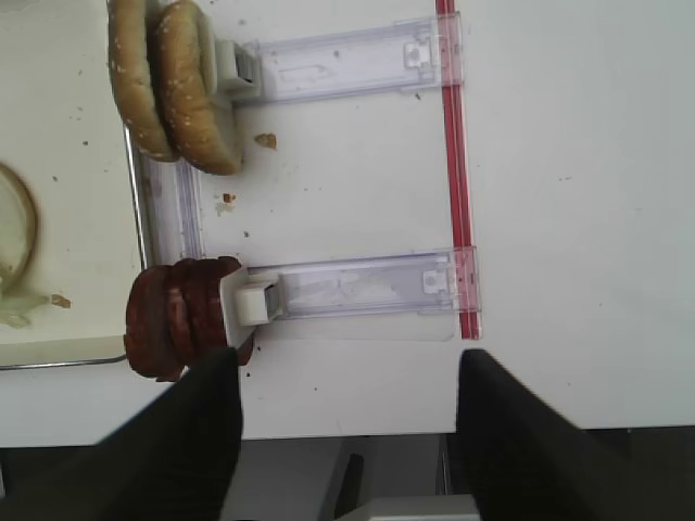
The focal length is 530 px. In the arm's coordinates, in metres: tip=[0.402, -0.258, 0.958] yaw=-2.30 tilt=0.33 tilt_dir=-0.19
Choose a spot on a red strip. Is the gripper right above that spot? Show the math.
Red strip: at (452, 100)
Where the gripper would land: (404, 267)
Offset right in the picture ≈ 0.025 m
Offset up in the picture ≈ 0.097 m
Picture right, in the arm's axes = (cos(yaw), sin(yaw)) = (cos(-2.30), sin(-2.30)) = (-0.666, -0.746)
Picture up, in the arm's axes = (-sin(yaw), cos(yaw)) = (0.746, -0.666)
Move = offset right × picture right + offset up × picture up = 0.025 × (-0.666, -0.746) + 0.097 × (0.746, -0.666) = (0.056, -0.083) m
New position = tip + move = (0.402, -0.258) + (0.056, -0.083) = (0.458, -0.341) m
Length of the move = √(0.056² + (-0.083)²) = 0.100 m
Lined up (within 0.02 m)? 0.100 ≥ 0.02, so no
